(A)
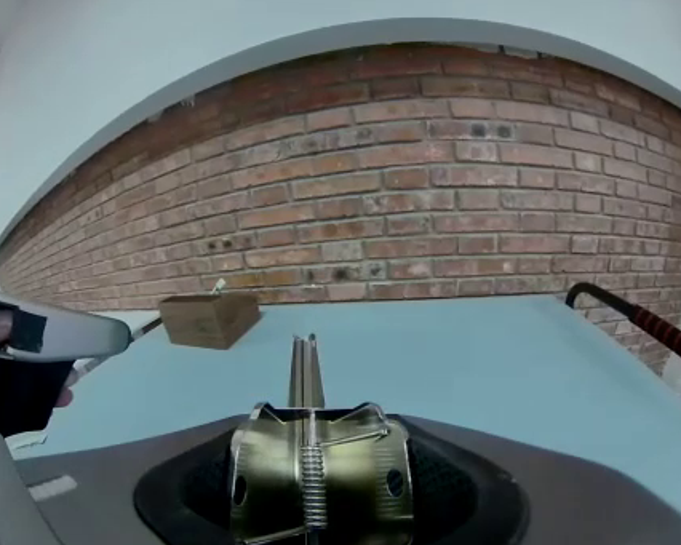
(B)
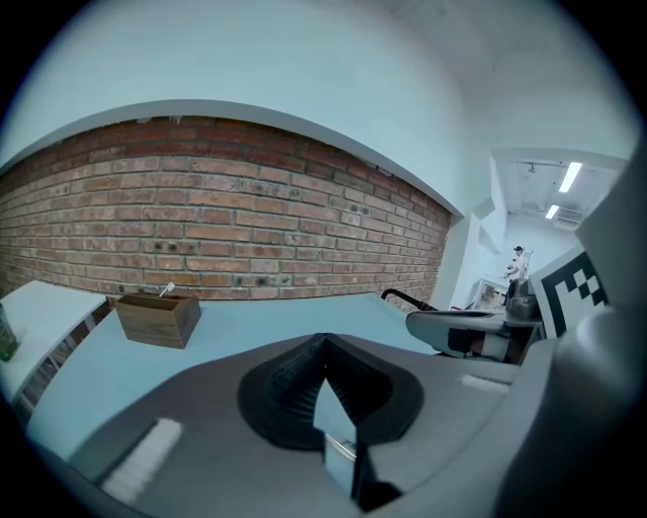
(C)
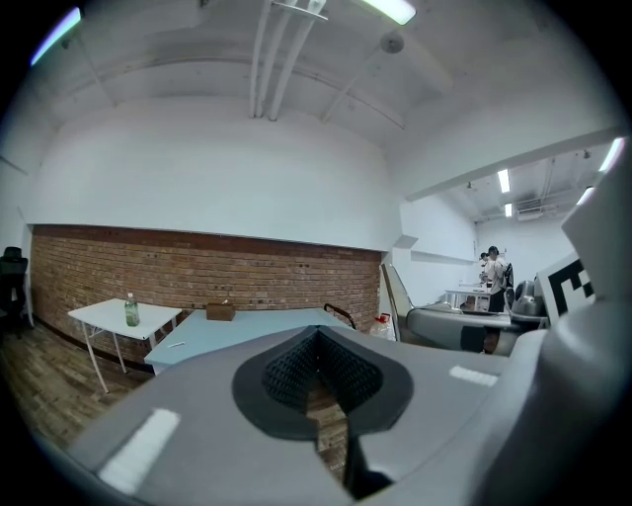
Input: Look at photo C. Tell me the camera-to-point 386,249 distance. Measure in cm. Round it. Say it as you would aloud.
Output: One hundred seventy-eight centimetres.
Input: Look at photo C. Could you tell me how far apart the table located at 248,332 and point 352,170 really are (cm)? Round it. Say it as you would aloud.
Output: One hundred ninety-four centimetres.
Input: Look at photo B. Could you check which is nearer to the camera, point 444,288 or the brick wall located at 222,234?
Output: The brick wall located at 222,234.
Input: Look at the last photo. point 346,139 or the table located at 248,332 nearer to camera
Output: The table located at 248,332.
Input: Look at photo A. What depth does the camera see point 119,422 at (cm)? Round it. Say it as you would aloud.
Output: Twenty-six centimetres.
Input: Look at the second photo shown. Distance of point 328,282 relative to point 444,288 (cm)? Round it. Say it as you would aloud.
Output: One hundred twenty-one centimetres.
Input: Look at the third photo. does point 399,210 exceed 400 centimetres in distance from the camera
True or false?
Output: False.
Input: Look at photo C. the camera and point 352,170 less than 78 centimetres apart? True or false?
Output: False.
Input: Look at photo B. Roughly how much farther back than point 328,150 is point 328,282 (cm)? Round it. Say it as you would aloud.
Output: Sixteen centimetres.
